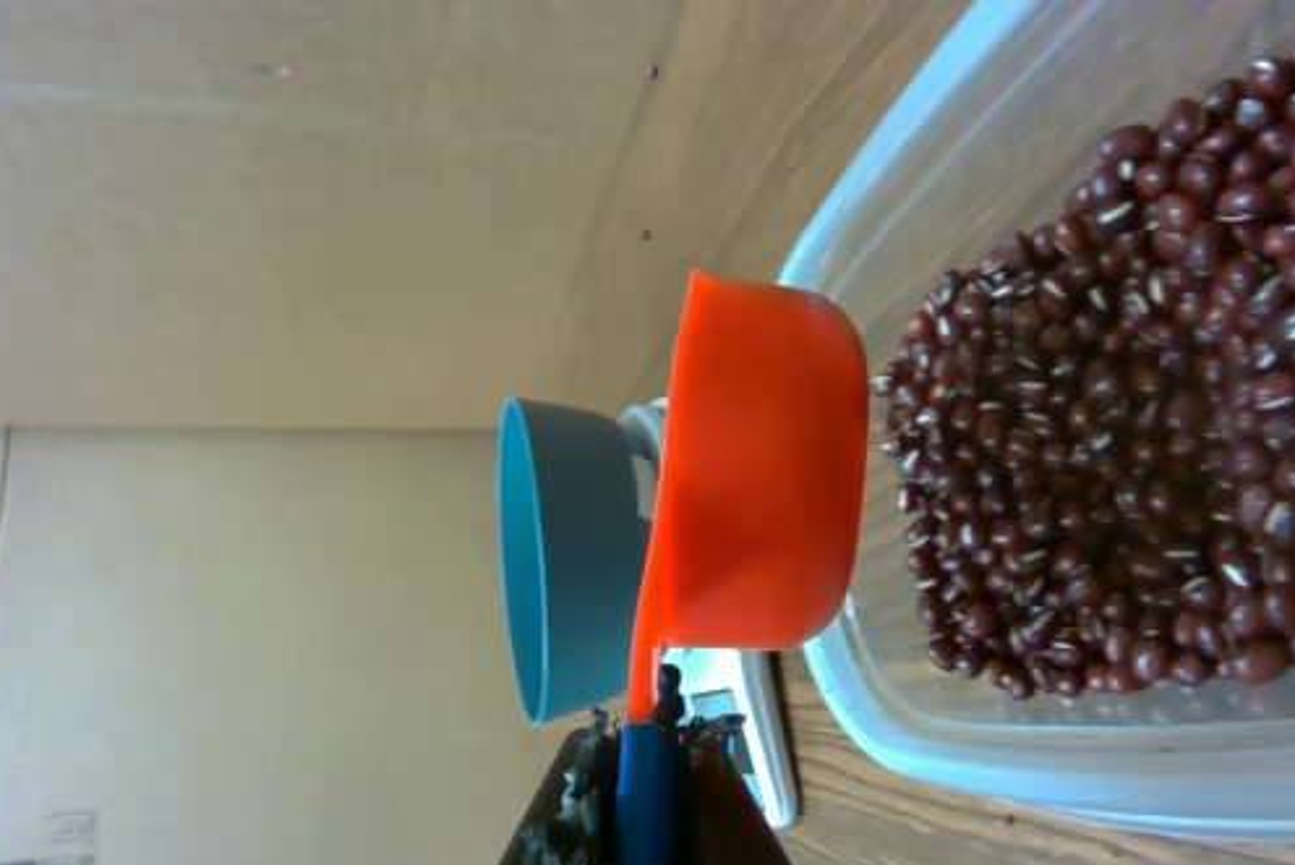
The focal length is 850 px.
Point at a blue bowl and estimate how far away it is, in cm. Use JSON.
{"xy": [570, 526], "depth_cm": 36.5}
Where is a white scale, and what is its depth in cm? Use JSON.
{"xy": [727, 683], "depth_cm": 38.8}
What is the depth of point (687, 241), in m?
0.48
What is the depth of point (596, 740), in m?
0.08
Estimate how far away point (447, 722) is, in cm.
115.7
